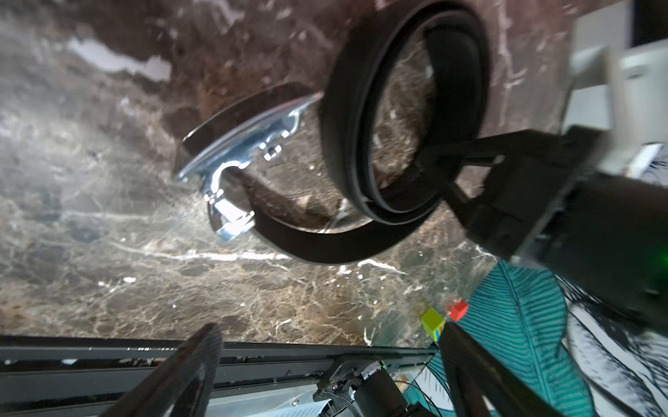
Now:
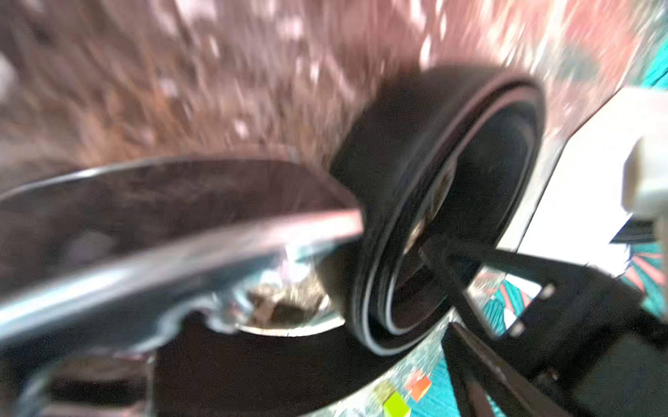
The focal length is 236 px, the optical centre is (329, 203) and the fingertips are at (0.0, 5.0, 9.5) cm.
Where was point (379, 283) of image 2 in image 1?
[363, 164]
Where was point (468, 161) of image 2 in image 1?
[440, 79]
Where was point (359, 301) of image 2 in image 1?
[350, 177]
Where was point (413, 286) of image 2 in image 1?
[409, 187]
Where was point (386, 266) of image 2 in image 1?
[364, 147]
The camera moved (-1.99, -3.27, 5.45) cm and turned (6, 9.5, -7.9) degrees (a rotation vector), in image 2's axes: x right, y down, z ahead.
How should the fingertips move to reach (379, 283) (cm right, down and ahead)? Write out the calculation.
Same point in image 1: (363, 164)
Lens distortion: small, but non-square pixels can throw off triangulation
Depth by eye ≈ 8.0 cm
Right of the camera ≈ 1.7 cm
Down from the camera ≈ 2.5 cm
From the fingertips = (right, down, depth) - fingertips = (1.7, 2.5, 8.0) - (0.0, 5.0, 9.5) = (1.7, -2.5, -1.5) cm
Between the fingers? no
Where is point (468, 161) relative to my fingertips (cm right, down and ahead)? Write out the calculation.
Same point in image 1: (440, 79)
Lens distortion: small
With the camera's turn undone = (440, 79) rotated by (-6, -9.5, 7.9) degrees = (404, 127)
Disparity in x = 404 - 468 = -64 px
Pixels from centre = 404 - 329 = 75 px
Depth = (focal length * move right - pixels from centre * move ahead) / disparity = (236 * (-1.99) - 75 * 5.45) / (-64) = (-469.64 - 408.75) / (-64) = -878.39 / (-64) = 13.7 cm
Right of the camera = (x - centre x) * depth / focal length = (468 - 329) * 13.7 / 236 = 8.1 cm
Down from the camera = (y - centre y) * depth / focal length = (161 - 203) * 13.7 / 236 = -2.4 cm
From the fingertips = (right, down, depth) - fingertips = (8.1, -2.4, 13.7) - (0.0, 5.0, 9.5) = (8.1, -7.4, 4.2) cm
Between the fingers? no
